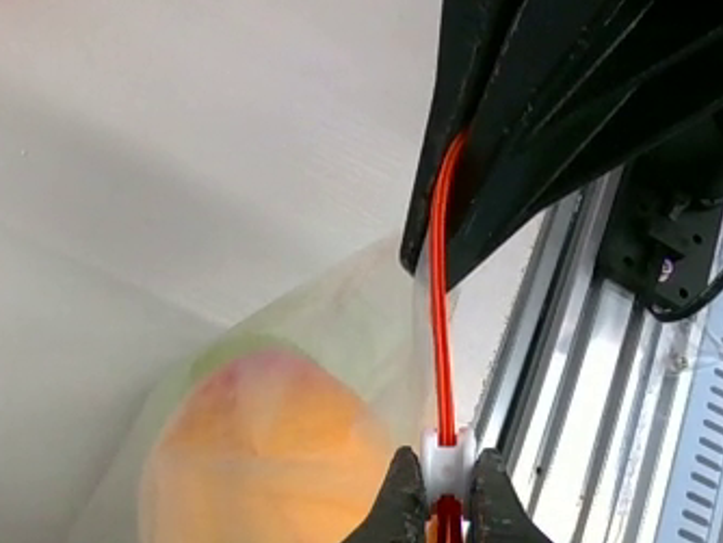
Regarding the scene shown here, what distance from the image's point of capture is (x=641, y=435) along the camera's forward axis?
45.0cm

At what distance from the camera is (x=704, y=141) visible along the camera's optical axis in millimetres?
471

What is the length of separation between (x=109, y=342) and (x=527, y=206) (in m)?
0.26

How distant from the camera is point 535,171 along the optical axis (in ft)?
0.57

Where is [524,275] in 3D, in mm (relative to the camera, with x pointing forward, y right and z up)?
(467, 91, -3)

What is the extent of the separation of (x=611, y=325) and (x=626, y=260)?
0.04 m

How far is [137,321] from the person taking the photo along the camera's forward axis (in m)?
0.40

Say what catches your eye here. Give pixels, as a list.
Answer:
- peach [260, 468]

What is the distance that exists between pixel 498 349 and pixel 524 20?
31.3 centimetres

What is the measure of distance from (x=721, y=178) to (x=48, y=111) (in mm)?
360

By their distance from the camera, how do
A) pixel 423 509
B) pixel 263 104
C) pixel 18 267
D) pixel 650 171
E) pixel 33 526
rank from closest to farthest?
pixel 423 509 < pixel 33 526 < pixel 18 267 < pixel 263 104 < pixel 650 171

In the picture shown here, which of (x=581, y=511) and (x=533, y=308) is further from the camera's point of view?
(x=533, y=308)

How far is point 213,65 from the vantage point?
458mm

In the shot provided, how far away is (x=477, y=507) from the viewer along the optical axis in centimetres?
11.3

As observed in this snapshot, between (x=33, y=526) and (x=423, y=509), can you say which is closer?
(x=423, y=509)

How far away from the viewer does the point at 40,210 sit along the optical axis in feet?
1.32

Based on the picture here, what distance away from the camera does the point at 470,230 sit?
0.17 m

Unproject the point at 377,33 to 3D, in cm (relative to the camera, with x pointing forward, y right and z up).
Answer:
(49.8, 1.1, 13.4)
